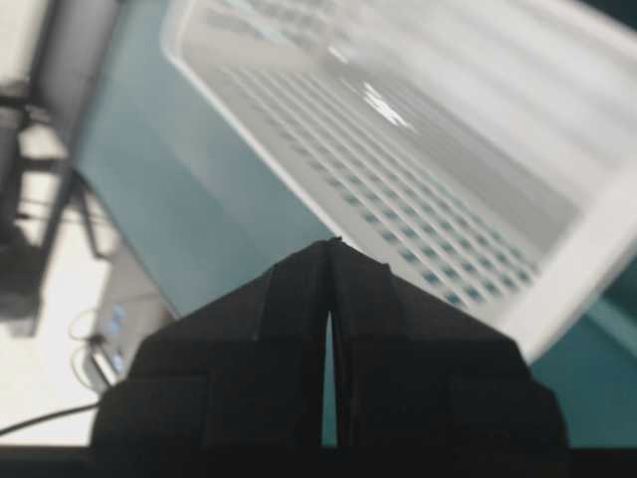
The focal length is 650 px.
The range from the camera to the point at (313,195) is 329 millimeters.
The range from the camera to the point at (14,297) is 891 millimeters.
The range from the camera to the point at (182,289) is 618 millimeters.
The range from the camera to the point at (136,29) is 651 millimeters.
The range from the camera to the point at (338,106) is 435 millimeters.
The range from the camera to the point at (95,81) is 714 millimeters.
